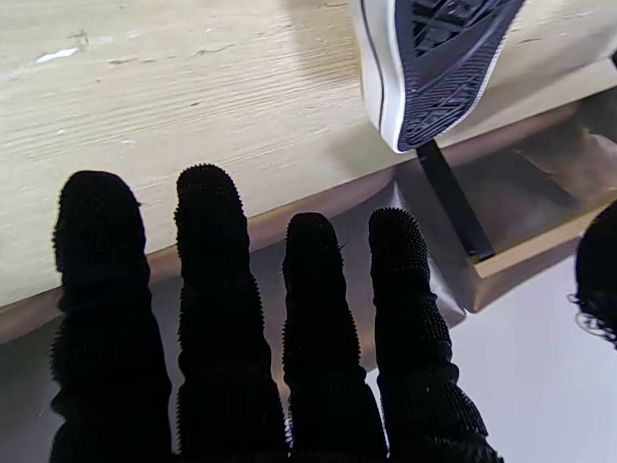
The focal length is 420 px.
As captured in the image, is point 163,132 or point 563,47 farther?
point 563,47

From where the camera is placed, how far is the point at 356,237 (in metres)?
0.533

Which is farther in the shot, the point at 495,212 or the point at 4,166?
the point at 495,212

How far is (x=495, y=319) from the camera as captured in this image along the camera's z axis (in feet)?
1.725

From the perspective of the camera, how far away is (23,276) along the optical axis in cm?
34.6

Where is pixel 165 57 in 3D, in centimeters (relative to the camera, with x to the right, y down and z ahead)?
(-6.3, -7.7, 17.9)

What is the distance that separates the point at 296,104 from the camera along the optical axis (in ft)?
0.905

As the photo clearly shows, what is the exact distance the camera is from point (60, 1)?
133 mm

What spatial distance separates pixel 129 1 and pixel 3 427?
425 millimetres

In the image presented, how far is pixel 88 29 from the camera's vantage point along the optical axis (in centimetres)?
14.8

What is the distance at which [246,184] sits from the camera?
1.261 feet

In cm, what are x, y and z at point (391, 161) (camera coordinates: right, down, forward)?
(11.0, -9.3, 54.8)

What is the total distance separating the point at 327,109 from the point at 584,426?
48.4 centimetres

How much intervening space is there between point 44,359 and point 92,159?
288 mm

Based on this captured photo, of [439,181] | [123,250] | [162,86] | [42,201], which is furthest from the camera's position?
[439,181]

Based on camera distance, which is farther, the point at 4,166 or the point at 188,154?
the point at 188,154

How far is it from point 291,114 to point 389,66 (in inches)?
5.43

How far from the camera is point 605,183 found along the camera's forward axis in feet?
2.026

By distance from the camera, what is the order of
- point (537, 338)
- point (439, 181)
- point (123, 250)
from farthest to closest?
1. point (537, 338)
2. point (439, 181)
3. point (123, 250)

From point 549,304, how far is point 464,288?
0.113 meters

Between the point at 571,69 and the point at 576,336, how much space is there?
33.1 centimetres

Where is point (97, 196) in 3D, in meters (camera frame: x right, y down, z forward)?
(-0.043, -0.007, 0.084)

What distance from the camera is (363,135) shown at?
0.400m
